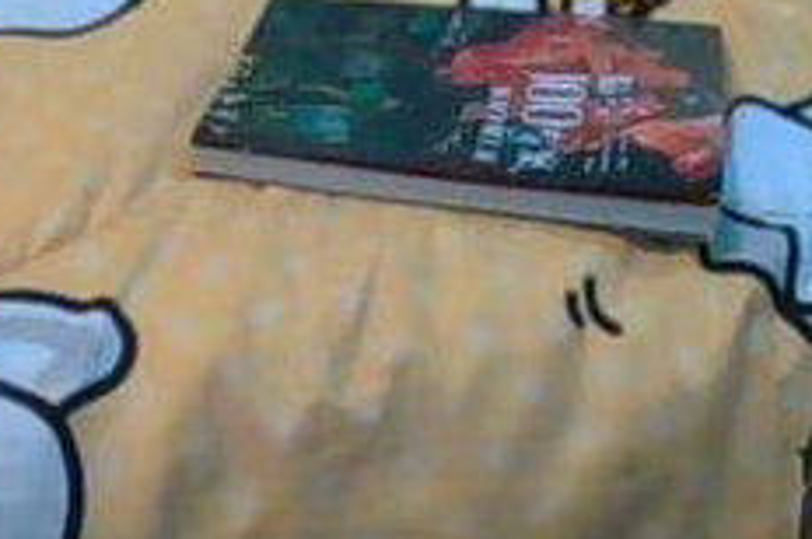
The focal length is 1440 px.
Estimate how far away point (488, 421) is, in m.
0.50
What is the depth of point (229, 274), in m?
0.51
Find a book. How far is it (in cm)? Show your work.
Pixel: (481, 110)
Endpoints: (231, 80), (722, 135)
Size in the image = sqrt((722 - 231)^2 + (135 - 80)^2) = 494 px
True size: about 19.7 cm
Distance = focal length * true size / size in the image = 1440 * 19.7 / 494 = 57.4 cm
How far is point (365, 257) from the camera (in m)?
0.52
